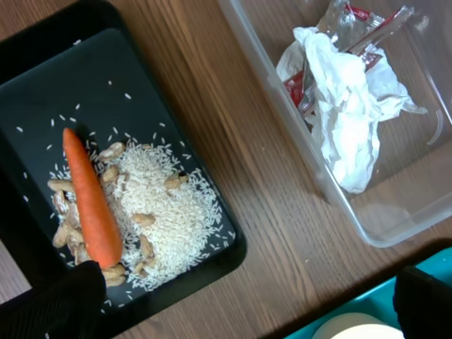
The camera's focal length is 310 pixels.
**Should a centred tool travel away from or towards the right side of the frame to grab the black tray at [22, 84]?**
Away from.

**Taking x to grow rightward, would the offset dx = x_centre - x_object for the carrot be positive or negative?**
Positive.

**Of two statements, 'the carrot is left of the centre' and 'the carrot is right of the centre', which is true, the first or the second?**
The first.

